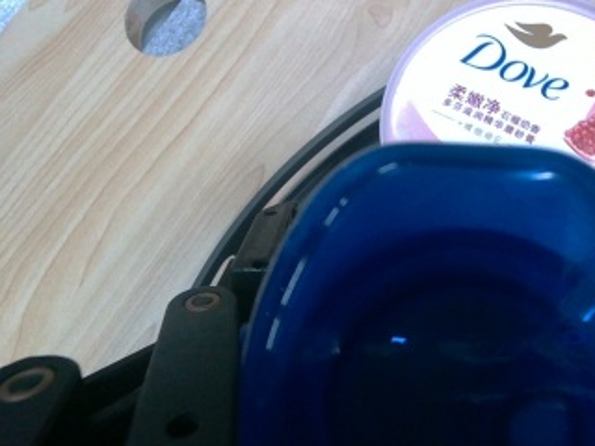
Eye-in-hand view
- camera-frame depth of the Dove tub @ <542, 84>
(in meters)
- Approximately 0.124 m.
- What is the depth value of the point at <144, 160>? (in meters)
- The camera is 0.229 m from the point at <144, 160>.
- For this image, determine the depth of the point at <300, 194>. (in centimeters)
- Maybe 20.0 cm.
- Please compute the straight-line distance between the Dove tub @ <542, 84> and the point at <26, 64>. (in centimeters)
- Roughly 27.8 cm in a straight line.
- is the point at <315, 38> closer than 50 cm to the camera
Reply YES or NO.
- YES
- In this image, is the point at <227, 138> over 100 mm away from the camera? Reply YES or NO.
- YES
